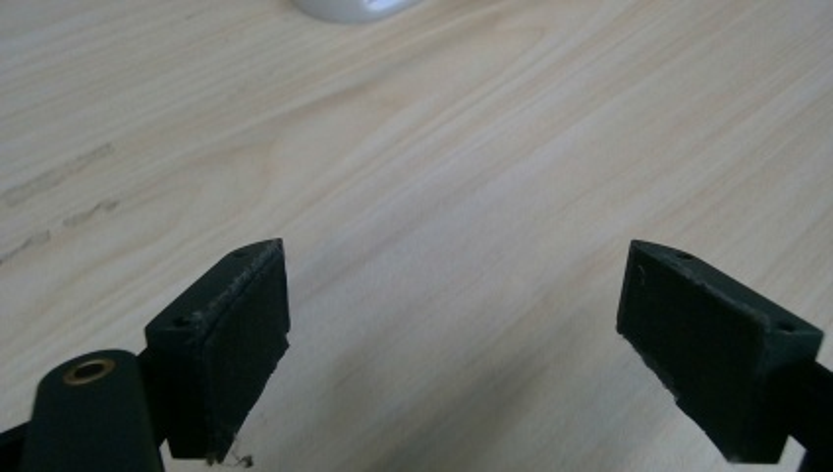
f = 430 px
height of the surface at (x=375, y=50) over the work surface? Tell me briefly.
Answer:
Its height is 0.0 inches.
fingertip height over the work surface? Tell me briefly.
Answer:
I'd estimate 1.0 inches.
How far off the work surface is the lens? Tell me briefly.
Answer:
It's 5.1 inches up.
